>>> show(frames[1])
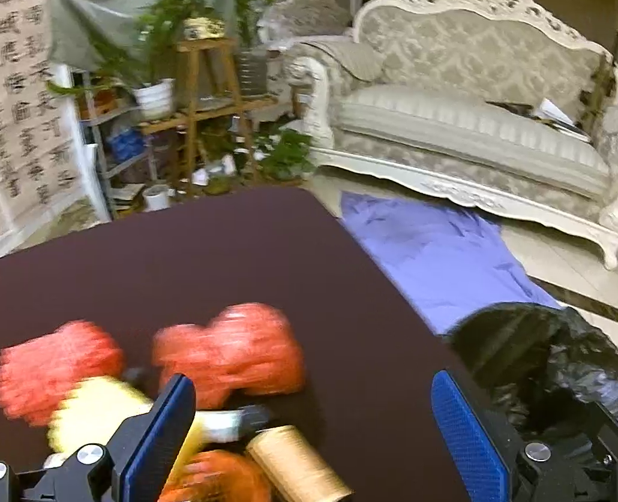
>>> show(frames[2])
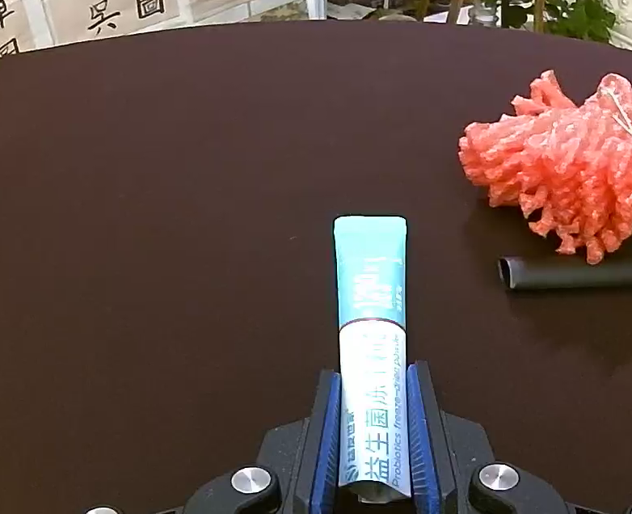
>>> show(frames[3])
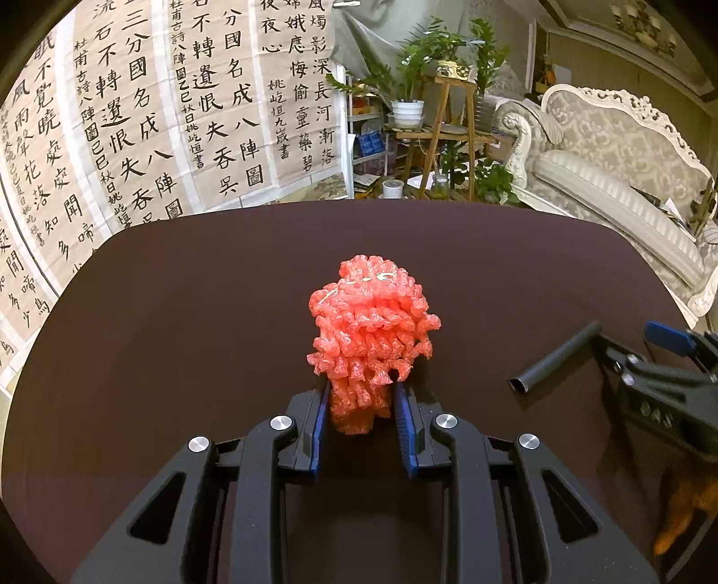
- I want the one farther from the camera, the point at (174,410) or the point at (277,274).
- The point at (277,274).
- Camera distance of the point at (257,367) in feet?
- 0.5 feet.
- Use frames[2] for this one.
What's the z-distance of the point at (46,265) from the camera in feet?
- 0.5 feet.
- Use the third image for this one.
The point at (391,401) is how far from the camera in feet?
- 0.3 feet.
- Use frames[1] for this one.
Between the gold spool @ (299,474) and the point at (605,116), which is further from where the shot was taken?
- The point at (605,116).
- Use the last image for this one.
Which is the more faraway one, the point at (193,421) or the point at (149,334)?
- The point at (149,334).
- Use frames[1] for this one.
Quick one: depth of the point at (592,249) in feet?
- 4.6 feet.
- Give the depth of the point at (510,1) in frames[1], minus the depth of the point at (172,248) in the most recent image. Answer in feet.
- 4.2 feet.
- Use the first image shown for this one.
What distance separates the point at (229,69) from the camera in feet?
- 4.1 feet.
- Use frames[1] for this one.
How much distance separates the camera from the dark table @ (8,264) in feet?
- 1.0 feet.
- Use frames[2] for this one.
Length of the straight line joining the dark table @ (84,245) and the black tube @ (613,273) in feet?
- 0.6 feet.
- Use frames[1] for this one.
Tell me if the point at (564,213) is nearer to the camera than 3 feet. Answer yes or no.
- No.
